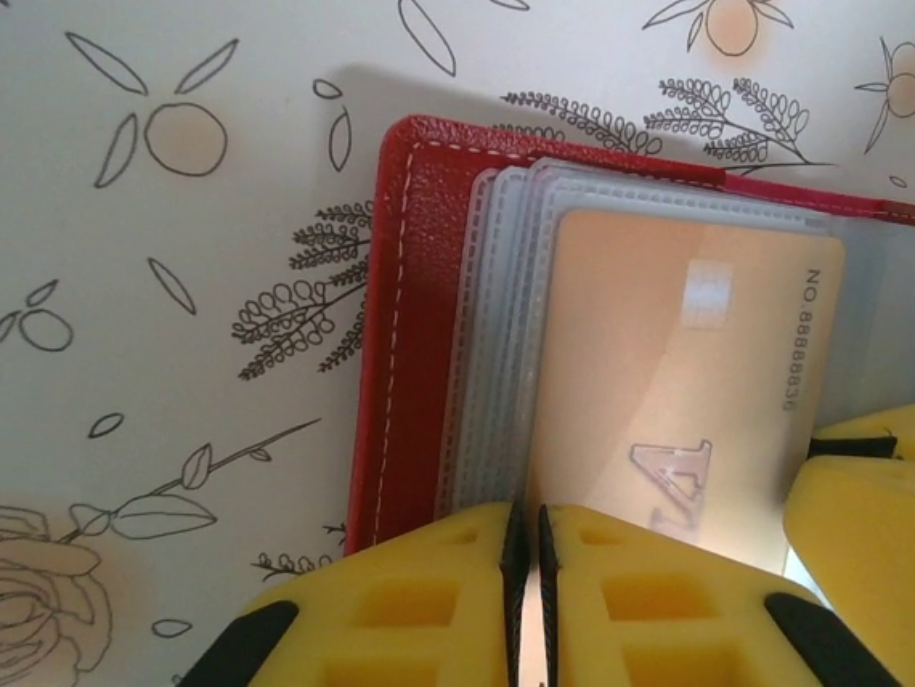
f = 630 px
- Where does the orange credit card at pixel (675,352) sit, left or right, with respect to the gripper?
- Right.
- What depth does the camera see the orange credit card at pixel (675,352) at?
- 9.8 cm.
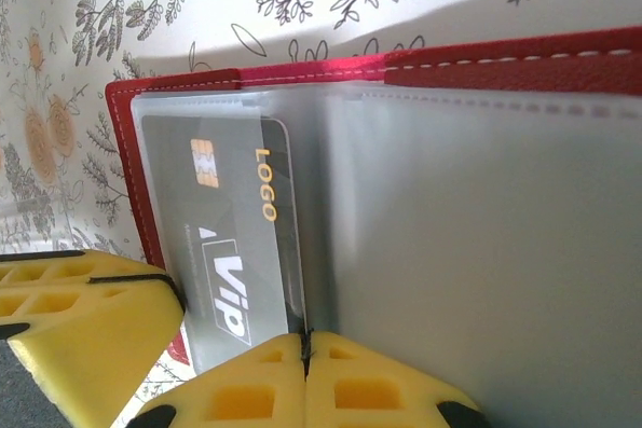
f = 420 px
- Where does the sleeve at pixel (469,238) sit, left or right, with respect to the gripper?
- Right.
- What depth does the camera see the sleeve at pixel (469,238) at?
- 5.9 cm.
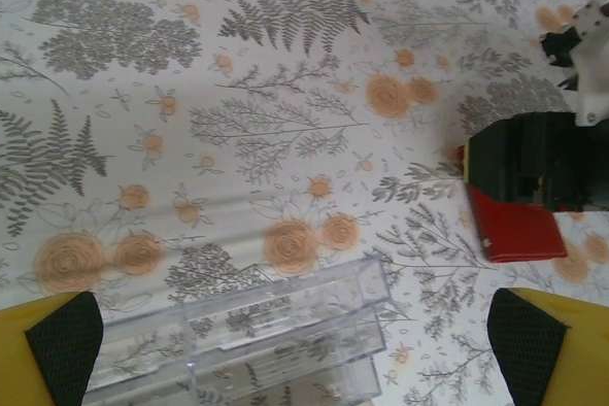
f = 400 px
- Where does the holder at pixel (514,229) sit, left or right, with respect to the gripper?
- Right.
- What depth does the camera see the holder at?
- 33.8 cm.
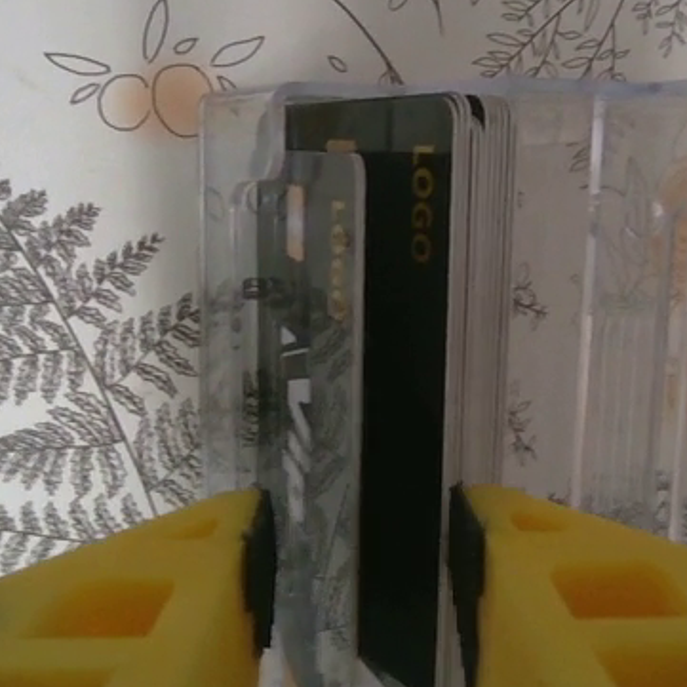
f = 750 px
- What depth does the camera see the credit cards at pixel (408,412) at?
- 9.6 cm.
